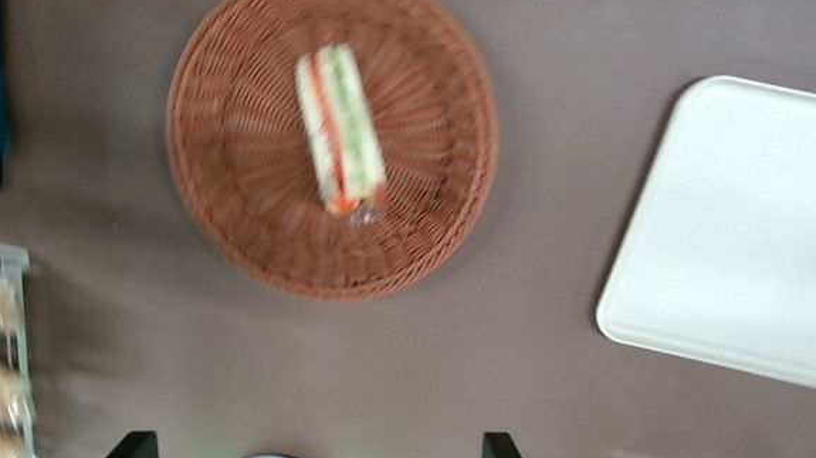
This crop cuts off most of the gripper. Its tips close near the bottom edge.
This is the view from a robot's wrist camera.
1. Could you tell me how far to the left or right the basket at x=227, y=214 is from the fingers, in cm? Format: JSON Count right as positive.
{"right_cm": -12.0}
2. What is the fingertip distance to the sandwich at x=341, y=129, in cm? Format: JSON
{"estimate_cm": 31.5}
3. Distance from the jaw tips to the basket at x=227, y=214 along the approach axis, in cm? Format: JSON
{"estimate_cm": 38.6}
